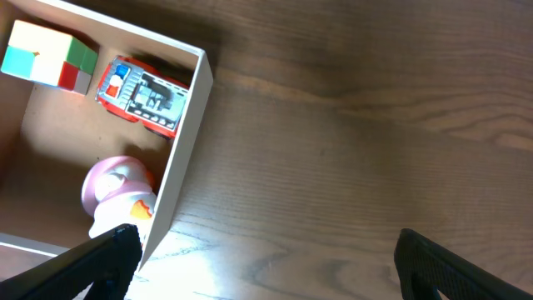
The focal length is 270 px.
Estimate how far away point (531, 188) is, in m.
0.36
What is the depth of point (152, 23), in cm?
30.5
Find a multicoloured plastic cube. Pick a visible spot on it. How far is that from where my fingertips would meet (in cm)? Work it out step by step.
Where the fingertips would meet: pixel (263, 248), depth ≈ 9.5 cm
Multicoloured plastic cube: pixel (48, 58), depth ≈ 24.3 cm
Ahead = object depth − fingertip depth = 24.3 − 9.5 = 14.8 cm
Right of the fingertips ≈ -19.5 cm
Down from the fingertips ≈ -11.7 cm
Straight-line distance = √(ahead² + right² + down²) = √(14.8² + (-19.5)² + (-11.7)²) = 27.1 cm
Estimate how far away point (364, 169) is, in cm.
33.6
